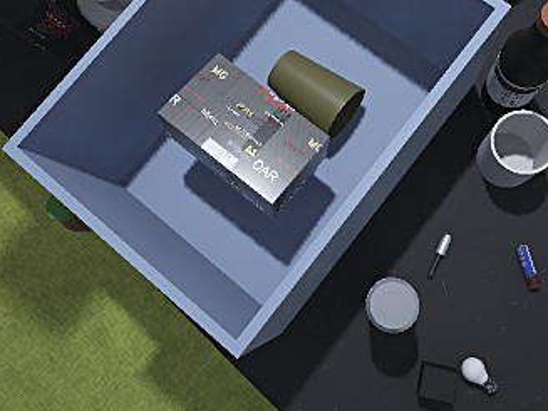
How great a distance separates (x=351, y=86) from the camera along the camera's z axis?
0.67 m

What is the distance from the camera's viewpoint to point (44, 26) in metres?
0.73

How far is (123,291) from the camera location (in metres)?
1.46

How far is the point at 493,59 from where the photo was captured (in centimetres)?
70.7

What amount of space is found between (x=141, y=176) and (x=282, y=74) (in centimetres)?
23.7

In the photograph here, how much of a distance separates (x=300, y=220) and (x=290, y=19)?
0.28 m

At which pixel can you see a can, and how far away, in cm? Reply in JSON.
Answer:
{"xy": [392, 304], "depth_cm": 56.7}

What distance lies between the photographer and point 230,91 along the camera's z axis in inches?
24.22

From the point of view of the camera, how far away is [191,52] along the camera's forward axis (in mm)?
696

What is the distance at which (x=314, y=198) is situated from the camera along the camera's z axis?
72.7cm

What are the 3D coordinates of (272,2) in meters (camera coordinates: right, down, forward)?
(-0.003, -0.282, 0.770)

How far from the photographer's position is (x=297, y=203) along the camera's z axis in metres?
0.73

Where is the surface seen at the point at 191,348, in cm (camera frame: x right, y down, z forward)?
(-18.9, 33.1, 141.3)
